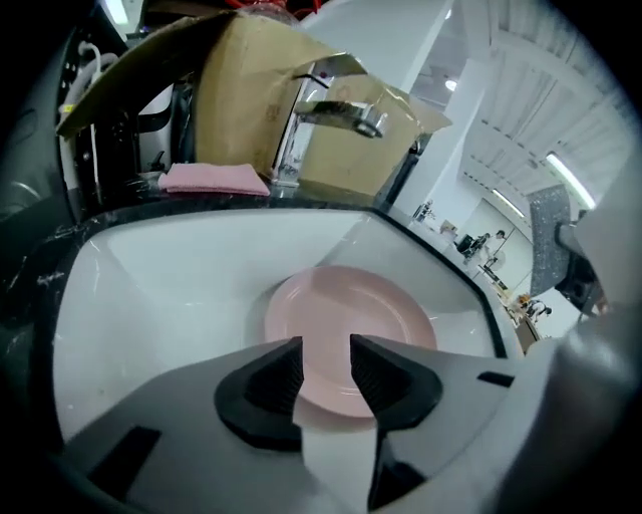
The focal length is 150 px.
- Point column 458, row 245 vs point column 233, row 297: is the first one farther from the camera? (Y/N)
= Y
- Quick one: depth of point column 208, row 149 (millimeters)?
= 175
- Looking at this photo, what's the depth of point column 442, row 204 (millimeters)?
= 4465
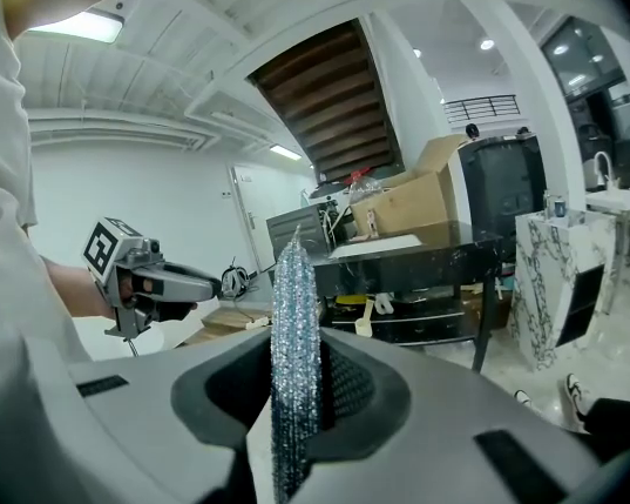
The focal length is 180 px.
- Point column 245, row 222 vs point column 432, row 215: is the first one farther from the camera? (Y/N)
= Y
- Quick one: depth of point column 269, row 116 (millimeters)?
= 2147
- Looking at this photo, what's the depth of point column 285, row 205 (millimeters)?
= 4093
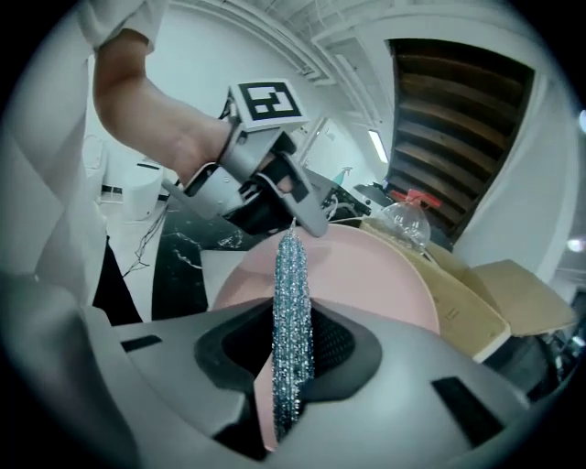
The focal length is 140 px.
- Point column 287, row 241 vs point column 346, row 277: is the first one farther from the camera? (Y/N)
= N
- Quick one: depth of point column 364, row 222 (millimeters)?
= 449
- Looking at this photo, what's the depth of point column 400, row 151 (millimeters)?
= 1369
